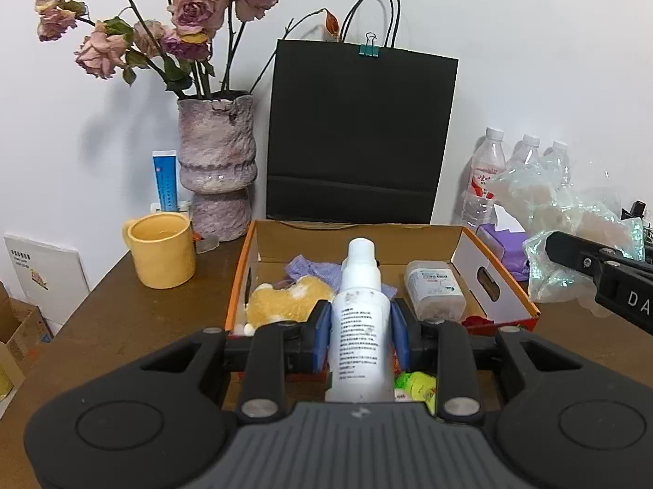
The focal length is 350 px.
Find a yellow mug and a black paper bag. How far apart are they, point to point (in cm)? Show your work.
Yellow mug: pixel (162, 256), depth ≈ 40.4 cm
Black paper bag: pixel (360, 139), depth ≈ 47.8 cm
Gap across the image ≈ 31.1 cm
Depth gap = 47.8 − 40.4 = 7.4 cm
Straight-line distance = √(gap across the image² + depth gap²) = √(31.1² + 7.4²) = 32.0 cm
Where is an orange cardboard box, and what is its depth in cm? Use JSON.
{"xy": [501, 270], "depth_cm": 43.2}
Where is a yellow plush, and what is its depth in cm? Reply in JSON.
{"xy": [287, 302], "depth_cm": 36.1}
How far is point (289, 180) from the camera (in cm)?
50.3
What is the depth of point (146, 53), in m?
0.403
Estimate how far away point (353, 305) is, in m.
0.140
